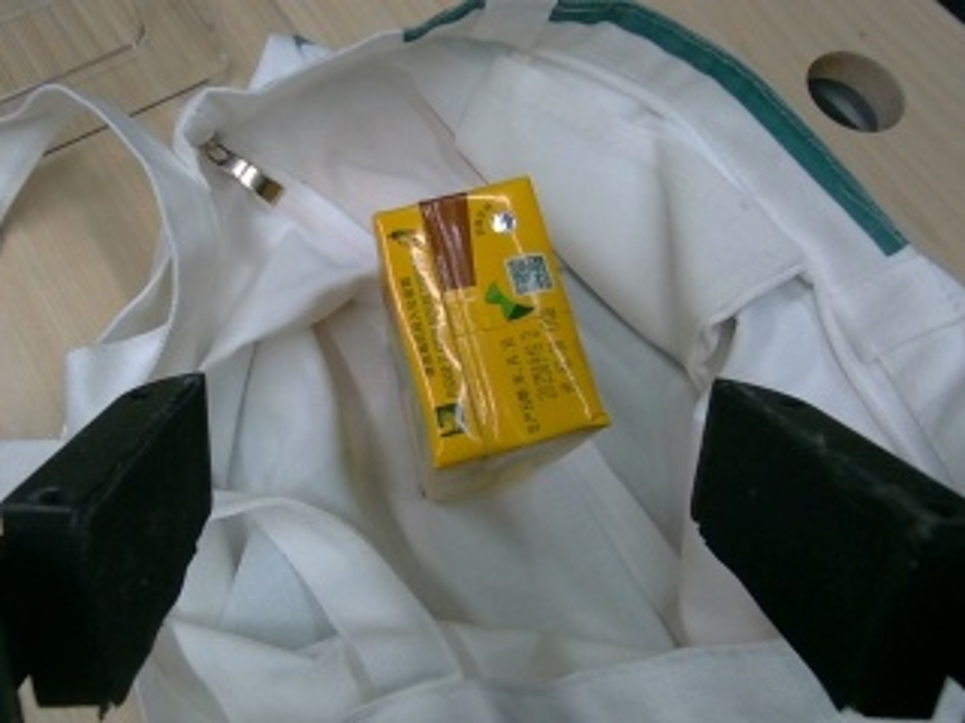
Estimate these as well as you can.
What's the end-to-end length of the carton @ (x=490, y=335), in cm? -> 6.1cm
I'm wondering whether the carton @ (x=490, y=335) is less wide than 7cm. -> yes
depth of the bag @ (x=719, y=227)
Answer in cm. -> 21.8cm
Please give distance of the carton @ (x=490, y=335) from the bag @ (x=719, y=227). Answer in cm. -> 11.9cm
